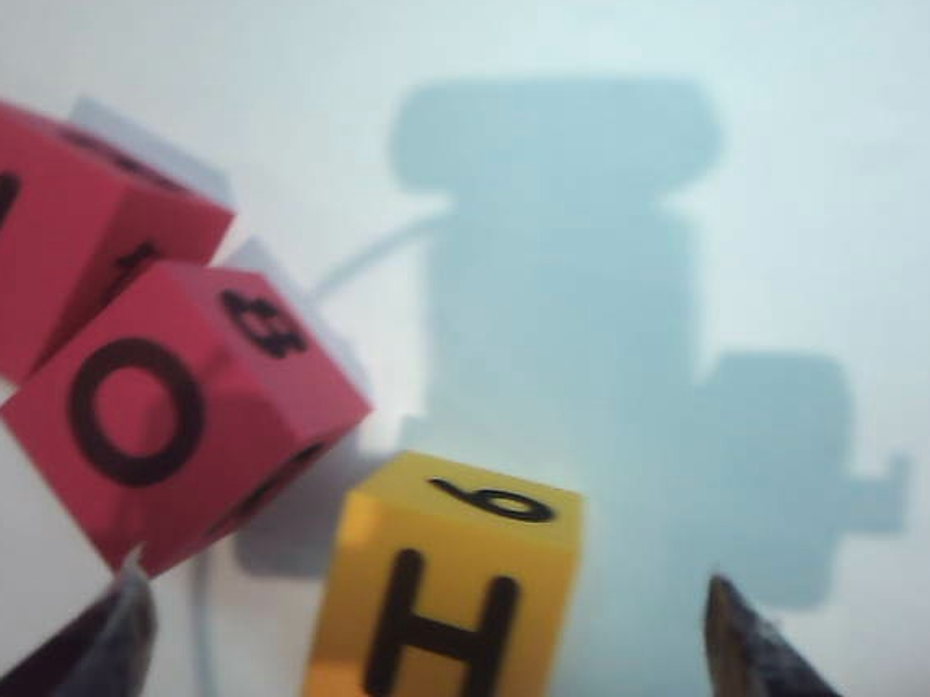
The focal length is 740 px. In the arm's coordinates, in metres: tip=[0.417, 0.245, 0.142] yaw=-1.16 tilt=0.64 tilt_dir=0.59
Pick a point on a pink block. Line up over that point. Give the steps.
Pink block: at (70, 215)
Spot straight below the gripper: (492, 502)
Offset right in the picture ≈ -0.089 m
Offset up in the picture ≈ 0.058 m
Picture right, in the arm's axes = (cos(yaw), sin(yaw)) = (cos(-1.16), sin(-1.16)) = (0.399, -0.917)
Picture up, in the arm's axes = (-sin(yaw), cos(yaw)) = (0.917, 0.399)
Move = offset right · picture right + offset up · picture up = -0.089 · (0.399, -0.917) + 0.058 · (0.917, 0.399) = (0.018, 0.105) m
Target = tip + move = (0.417, 0.245) + (0.018, 0.105) = (0.435, 0.350) m
Length of the move = √(0.018² + 0.105²) = 0.107 m
Lined up to begin with (within 0.02 m)? 0.107 ≥ 0.02, so no
